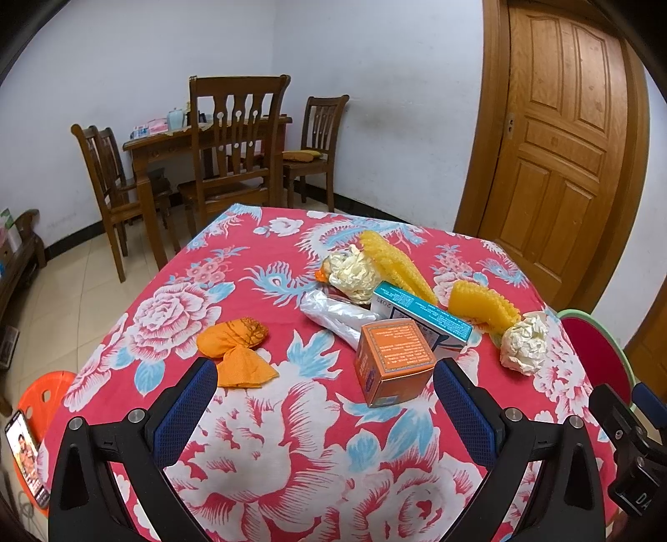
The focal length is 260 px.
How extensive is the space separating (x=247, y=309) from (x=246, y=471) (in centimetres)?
16.2

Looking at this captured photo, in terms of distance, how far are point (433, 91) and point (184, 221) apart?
6.541 ft

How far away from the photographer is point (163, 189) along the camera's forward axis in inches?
44.56

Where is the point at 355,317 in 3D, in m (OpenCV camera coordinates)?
(0.023, 0.027, 0.218)

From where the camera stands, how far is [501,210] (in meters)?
1.293

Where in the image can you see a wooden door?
(554, 137)

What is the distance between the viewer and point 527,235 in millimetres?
1203

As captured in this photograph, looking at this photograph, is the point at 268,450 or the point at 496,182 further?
the point at 496,182

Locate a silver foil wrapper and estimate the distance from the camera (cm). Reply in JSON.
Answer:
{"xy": [337, 317], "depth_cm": 22.2}

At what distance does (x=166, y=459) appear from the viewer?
2.13 inches

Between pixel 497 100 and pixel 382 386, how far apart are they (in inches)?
60.40

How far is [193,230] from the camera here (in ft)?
4.341

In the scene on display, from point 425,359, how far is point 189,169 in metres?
2.493

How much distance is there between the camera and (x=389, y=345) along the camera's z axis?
0.568 ft

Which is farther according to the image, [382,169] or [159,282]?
[382,169]

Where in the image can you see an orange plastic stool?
(37,400)

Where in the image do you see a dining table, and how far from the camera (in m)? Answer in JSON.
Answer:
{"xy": [166, 146], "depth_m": 0.801}

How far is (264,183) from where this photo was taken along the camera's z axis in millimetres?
1116

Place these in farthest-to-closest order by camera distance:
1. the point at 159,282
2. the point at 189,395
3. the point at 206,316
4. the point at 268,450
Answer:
the point at 159,282 → the point at 206,316 → the point at 268,450 → the point at 189,395

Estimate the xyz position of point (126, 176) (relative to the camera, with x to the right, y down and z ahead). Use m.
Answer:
(-1.689, -0.919, 1.523)

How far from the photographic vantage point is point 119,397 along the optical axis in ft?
0.497

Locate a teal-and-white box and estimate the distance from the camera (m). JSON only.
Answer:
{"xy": [420, 317], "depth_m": 0.192}

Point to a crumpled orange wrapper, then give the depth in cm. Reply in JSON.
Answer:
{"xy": [238, 351], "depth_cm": 19.1}
